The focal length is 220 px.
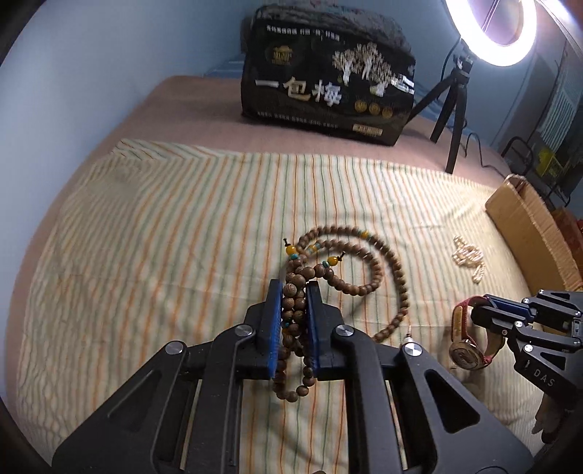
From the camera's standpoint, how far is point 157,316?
120 millimetres

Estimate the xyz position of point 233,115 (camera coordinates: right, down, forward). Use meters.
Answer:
(-0.084, -0.165, 0.285)

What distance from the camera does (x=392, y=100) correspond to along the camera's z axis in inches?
9.84

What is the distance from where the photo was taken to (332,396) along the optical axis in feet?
0.352

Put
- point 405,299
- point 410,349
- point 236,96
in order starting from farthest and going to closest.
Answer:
point 236,96, point 405,299, point 410,349

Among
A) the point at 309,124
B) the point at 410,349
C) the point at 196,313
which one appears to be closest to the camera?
the point at 410,349

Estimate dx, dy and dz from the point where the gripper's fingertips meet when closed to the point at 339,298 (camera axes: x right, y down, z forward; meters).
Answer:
(0.033, 0.012, 0.018)

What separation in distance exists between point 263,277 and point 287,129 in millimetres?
212

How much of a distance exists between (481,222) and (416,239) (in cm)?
14.6

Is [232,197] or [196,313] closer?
[196,313]

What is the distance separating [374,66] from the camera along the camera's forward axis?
229mm

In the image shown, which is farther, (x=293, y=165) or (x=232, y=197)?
(x=293, y=165)

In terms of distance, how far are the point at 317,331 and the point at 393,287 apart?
107mm

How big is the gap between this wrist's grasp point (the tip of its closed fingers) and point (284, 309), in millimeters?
24

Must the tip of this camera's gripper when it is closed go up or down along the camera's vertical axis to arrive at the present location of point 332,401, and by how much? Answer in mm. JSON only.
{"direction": "down", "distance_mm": 69}

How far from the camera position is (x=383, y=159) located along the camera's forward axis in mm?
273

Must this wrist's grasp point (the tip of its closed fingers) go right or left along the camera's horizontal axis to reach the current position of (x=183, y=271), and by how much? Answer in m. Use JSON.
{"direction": "left", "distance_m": 0.075}

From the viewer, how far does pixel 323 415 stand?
0.327 ft

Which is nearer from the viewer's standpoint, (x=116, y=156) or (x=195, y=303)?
(x=195, y=303)

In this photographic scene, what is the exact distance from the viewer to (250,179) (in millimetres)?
204

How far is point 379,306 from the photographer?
0.147 metres

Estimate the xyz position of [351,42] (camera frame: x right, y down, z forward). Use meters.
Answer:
(0.079, -0.248, 0.211)

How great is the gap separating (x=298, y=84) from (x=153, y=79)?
12.65 inches

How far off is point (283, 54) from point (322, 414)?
0.354 m

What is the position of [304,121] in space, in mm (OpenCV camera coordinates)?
(16, -146, 276)

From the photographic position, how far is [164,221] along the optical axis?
161mm

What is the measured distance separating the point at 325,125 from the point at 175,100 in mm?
272
